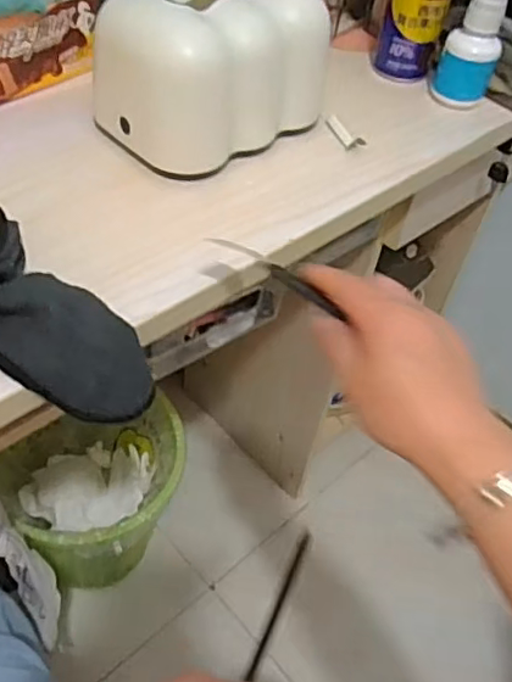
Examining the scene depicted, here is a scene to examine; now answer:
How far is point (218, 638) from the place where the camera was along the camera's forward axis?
1.063 m

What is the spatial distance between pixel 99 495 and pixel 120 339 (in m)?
0.627

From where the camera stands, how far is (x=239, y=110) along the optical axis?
20.97 inches

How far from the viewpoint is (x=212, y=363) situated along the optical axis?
1211mm

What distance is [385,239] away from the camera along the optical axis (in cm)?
75.1

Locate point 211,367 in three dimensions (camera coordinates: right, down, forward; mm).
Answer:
(-80, 46, 1212)

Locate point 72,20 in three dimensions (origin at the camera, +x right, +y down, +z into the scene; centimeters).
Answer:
(-16.7, -29.2, 60.7)

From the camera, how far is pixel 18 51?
0.580 metres

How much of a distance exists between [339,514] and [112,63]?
0.828 meters

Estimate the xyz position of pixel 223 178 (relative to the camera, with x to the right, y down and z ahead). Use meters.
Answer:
(-0.027, -0.134, 0.562)

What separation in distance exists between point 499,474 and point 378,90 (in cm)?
46.9

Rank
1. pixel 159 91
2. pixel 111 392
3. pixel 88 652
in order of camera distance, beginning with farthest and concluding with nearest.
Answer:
pixel 88 652
pixel 159 91
pixel 111 392

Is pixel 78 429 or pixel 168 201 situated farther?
pixel 78 429

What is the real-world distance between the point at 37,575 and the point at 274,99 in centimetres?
50.6

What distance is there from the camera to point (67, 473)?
1.025 m

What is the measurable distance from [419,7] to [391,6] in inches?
1.13

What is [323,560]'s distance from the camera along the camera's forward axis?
3.708 ft

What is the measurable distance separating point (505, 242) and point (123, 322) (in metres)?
0.800

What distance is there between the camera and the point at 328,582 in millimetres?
1119

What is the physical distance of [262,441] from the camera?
1171mm

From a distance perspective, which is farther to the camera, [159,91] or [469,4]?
[469,4]

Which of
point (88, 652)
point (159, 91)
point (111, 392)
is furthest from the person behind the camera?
point (88, 652)

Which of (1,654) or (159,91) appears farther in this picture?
(1,654)
